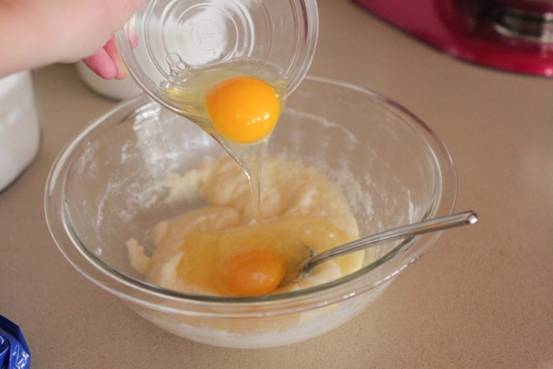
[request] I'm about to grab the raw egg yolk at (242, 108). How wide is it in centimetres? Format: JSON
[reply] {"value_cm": 3.8}
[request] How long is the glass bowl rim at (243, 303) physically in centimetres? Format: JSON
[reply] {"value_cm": 20.8}
